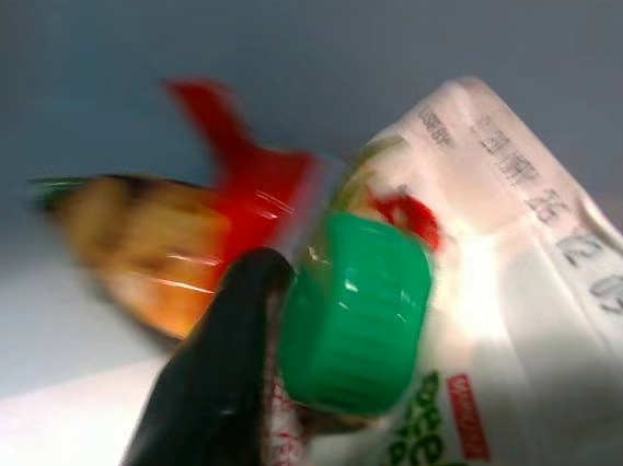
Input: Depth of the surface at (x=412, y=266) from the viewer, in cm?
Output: Its depth is about 7.8cm.
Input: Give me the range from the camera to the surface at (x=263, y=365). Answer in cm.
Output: Somewhere near 6.4cm.
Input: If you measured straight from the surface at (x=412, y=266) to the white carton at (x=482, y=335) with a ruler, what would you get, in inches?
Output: Somewhere around 0.7in.
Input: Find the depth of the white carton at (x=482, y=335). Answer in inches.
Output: That's 3.1in.
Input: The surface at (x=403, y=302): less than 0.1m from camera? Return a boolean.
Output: True
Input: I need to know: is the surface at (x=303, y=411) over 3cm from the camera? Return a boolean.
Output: True
